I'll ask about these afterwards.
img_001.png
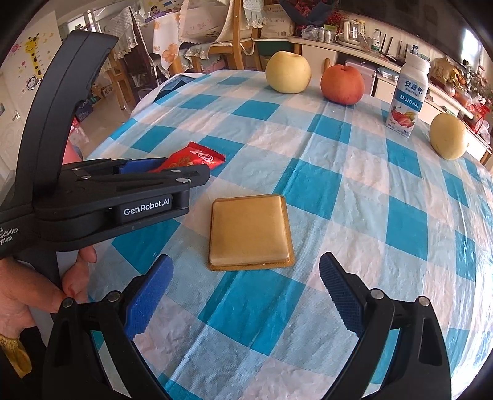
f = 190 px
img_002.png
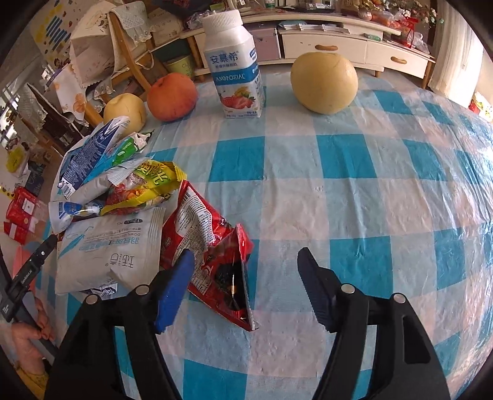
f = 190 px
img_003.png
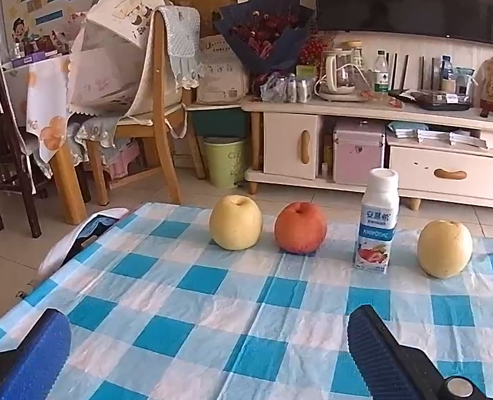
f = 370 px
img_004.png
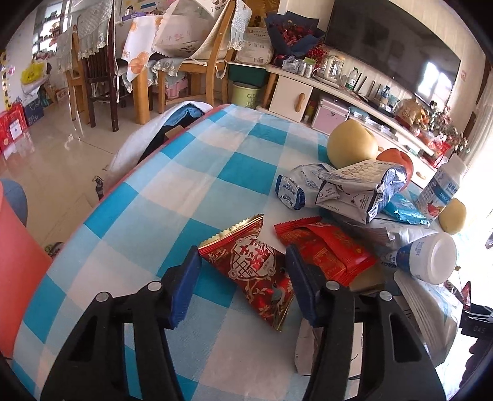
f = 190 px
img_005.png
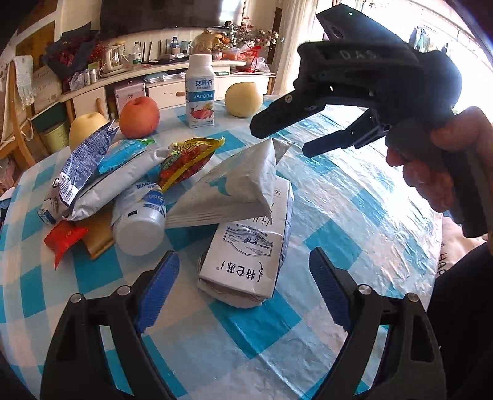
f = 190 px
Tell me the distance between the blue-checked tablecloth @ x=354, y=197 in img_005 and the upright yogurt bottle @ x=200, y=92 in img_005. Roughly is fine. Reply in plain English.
It comes to 31 centimeters.
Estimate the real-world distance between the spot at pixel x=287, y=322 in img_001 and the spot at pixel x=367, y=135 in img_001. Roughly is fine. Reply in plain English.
I get 25 centimeters.
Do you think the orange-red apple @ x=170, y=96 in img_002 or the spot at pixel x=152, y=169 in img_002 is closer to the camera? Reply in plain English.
Should be the spot at pixel x=152, y=169 in img_002.
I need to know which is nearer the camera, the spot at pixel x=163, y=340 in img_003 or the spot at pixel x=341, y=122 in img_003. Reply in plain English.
The spot at pixel x=163, y=340 in img_003 is closer.
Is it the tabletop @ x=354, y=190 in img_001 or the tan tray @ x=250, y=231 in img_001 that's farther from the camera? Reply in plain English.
The tabletop is further.
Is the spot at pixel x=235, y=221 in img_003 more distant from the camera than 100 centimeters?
no
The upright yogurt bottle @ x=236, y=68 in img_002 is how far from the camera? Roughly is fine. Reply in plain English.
16 centimeters or so.
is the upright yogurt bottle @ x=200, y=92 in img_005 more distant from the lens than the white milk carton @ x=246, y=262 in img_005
yes
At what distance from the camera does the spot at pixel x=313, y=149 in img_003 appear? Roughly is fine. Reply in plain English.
164 centimeters from the camera.
